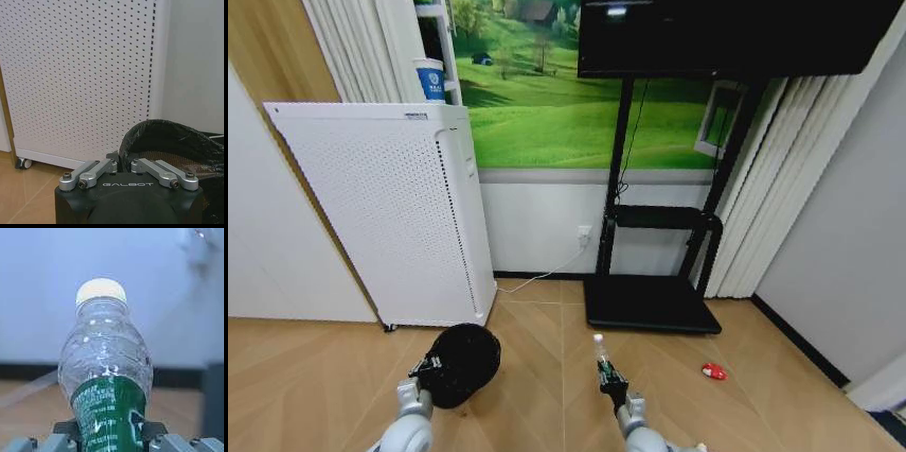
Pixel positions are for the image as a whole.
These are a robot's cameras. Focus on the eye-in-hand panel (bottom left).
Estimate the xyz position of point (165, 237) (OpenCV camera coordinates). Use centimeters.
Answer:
(11.9, -23.2, 94.9)

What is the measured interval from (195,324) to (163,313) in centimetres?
8.0

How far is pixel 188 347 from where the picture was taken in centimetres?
101.7

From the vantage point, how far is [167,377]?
41.11 inches

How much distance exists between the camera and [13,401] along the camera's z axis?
102.4 centimetres

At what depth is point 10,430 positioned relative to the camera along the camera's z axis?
890 mm

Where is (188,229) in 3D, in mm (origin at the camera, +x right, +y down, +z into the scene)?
(165, -241, 923)

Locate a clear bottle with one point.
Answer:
(107, 376)

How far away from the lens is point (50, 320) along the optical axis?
1.068 m

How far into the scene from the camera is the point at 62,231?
39.03 inches

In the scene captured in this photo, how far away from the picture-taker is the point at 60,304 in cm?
104.9

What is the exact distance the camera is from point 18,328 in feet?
3.589
